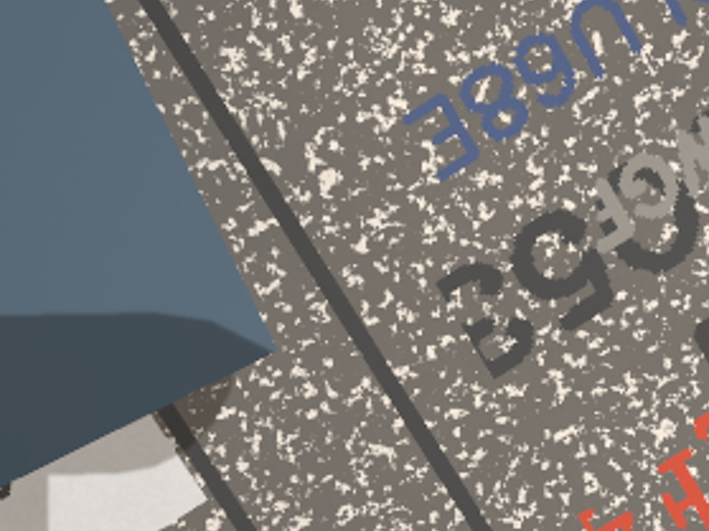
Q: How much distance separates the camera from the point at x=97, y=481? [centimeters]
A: 19.1
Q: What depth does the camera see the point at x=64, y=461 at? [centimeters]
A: 19.0
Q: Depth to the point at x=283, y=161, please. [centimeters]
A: 19.0
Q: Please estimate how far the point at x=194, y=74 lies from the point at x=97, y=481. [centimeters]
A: 5.7
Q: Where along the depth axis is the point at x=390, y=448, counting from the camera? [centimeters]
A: 19.7
